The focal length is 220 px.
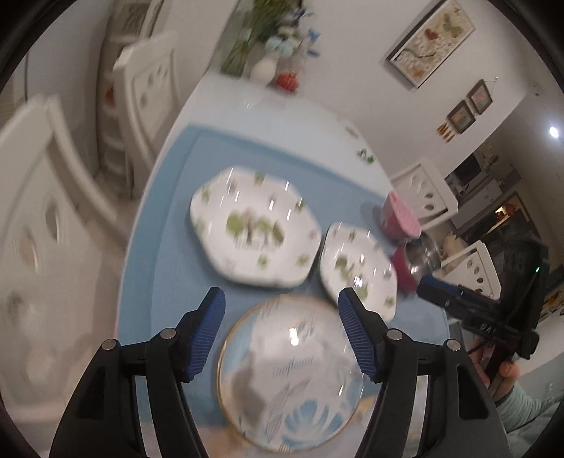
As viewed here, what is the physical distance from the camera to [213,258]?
0.228 meters

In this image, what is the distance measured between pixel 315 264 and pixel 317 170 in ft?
0.849

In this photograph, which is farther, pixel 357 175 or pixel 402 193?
pixel 402 193

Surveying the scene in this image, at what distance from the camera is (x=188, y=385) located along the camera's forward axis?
169 millimetres

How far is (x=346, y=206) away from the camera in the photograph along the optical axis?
478mm

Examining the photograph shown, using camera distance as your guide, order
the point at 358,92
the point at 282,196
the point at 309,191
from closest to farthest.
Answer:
the point at 282,196, the point at 309,191, the point at 358,92

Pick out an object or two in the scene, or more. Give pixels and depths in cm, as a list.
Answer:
- vase (262, 68): 64.1 cm
- round gold-rimmed Sunflower plate (292, 380): 20.9 cm

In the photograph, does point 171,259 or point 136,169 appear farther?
point 136,169

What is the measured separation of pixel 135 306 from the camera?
0.604 ft

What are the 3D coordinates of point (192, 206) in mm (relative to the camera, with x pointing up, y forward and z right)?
(35, 251, -107)

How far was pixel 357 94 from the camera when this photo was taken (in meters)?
0.860

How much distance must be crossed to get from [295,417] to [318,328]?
12.0 cm

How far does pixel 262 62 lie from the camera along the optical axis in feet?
2.053

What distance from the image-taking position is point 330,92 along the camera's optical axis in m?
0.852

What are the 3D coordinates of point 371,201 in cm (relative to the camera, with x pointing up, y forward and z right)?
(9.3, 55.8, 25.2)

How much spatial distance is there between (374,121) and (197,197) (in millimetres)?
1123

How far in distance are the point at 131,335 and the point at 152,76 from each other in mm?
516

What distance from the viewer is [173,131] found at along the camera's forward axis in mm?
358
